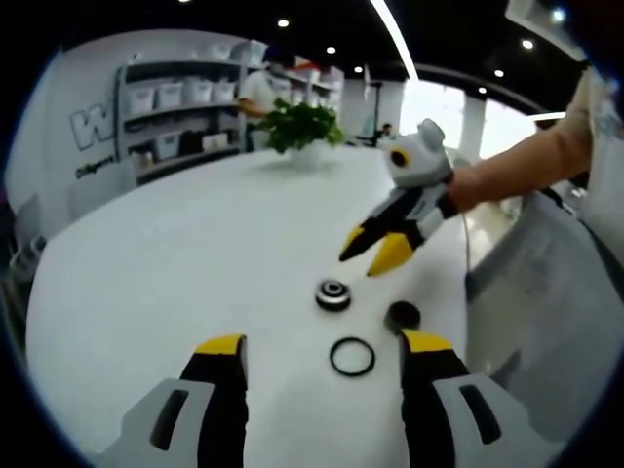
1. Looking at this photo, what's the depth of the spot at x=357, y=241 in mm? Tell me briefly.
Its depth is about 232 mm.
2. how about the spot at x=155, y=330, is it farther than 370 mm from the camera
No
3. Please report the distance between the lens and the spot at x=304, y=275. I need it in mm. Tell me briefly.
Approximately 284 mm.
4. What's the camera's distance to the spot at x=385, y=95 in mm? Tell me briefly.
Looks like 3929 mm.
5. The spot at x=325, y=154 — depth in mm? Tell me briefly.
The camera is 1180 mm from the spot at x=325, y=154.
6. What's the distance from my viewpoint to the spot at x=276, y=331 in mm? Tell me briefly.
The spot at x=276, y=331 sits about 204 mm away.
